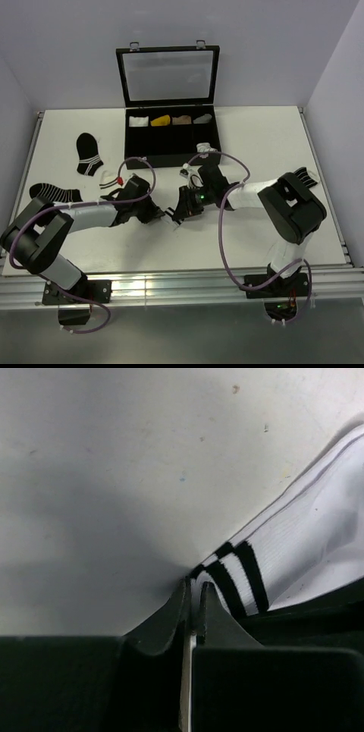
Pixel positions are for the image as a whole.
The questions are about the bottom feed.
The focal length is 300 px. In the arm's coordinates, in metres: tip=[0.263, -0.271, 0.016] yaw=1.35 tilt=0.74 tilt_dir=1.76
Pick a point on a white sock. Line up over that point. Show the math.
White sock: at (333, 519)
Where the gripper would land: (190, 580)
Error right in the image ≈ 0.112 m
Error up in the image ≈ 0.003 m
Image right, in the arm's axes = (cos(yaw), sin(yaw)) = (cos(1.35), sin(1.35)) = (0.219, 0.976)
Image up, in the arm's axes = (-sin(yaw), cos(yaw)) = (-0.976, 0.219)
Move = error right × image right + error up × image up = 0.112 × (0.219, 0.976) + 0.003 × (-0.976, 0.219) = (0.022, 0.110) m
Target = tip + move = (0.263, -0.271) + (0.022, 0.110) = (0.285, -0.161) m
Distance to move = √(0.022² + 0.110²) = 0.112 m
Lined up to begin with (within 0.02 m)? 0.112 ≥ 0.02, so no
